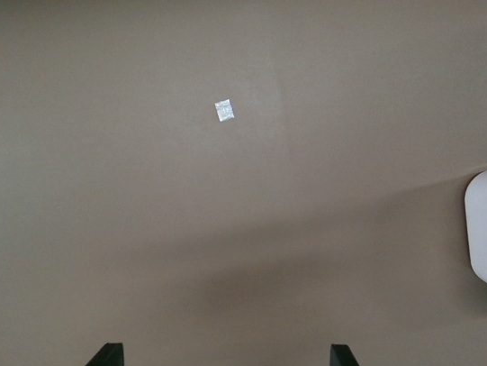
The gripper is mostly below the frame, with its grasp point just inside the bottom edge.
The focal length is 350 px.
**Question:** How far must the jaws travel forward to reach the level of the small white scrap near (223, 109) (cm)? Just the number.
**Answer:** 38.1

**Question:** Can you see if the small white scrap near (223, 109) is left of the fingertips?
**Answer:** yes

